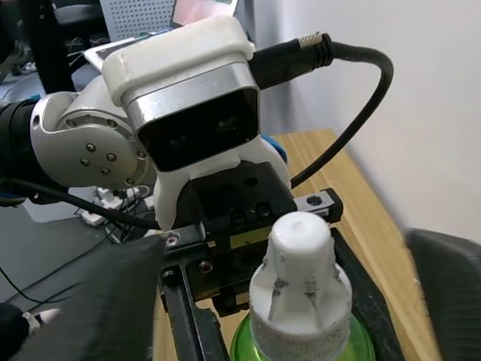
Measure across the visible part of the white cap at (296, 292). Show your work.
True size ≈ 2.6 cm
Edge pixels: (250, 292), (350, 292)
Apparent size = 350 - 250 = 100 px
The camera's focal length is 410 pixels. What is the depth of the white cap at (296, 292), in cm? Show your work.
Distance from the camera = focal length * true size / apparent size = 410 * 2.6 / 100 = 10.7 cm
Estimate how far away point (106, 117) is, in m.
0.24
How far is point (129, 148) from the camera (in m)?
0.24
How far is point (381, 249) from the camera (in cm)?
48.5
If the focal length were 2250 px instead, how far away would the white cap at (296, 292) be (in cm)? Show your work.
Distance from the camera = focal length * true size / apparent size = 2250 * 2.6 / 100 = 58.5 cm
